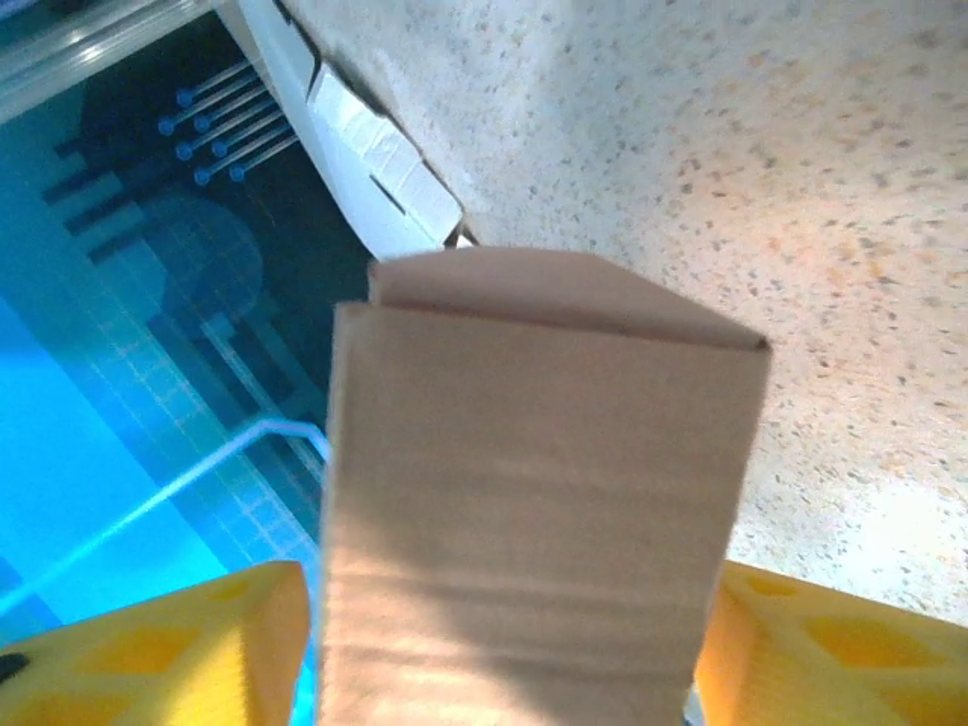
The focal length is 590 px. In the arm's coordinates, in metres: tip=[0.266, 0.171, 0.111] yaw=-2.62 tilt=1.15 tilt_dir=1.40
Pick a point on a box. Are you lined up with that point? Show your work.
Box: at (530, 484)
Spot straight below the gripper: (942, 244)
Offset right in the image: about -0.007 m
Offset up in the image: about 0.033 m (measured parallel to the ground, though from here the point appears below the landing spot)
Image right, in the arm's axes = (cos(yaw), sin(yaw)) = (cos(-2.62), sin(-2.62)) = (-0.867, -0.498)
Image up, in the arm's axes = (-sin(yaw), cos(yaw)) = (0.498, -0.867)
Move = offset right * image right + offset up * image up = -0.007 * (-0.867, -0.498) + 0.033 * (0.498, -0.867) = (0.023, -0.025) m
Target = tip + move = (0.266, 0.171) + (0.023, -0.025) = (0.289, 0.146) m
Distance to move = sqrt(0.023^2 + (-0.025)^2) = 0.034 m
Lined up (within 0.02 m)? 0.034 >= 0.02, so no
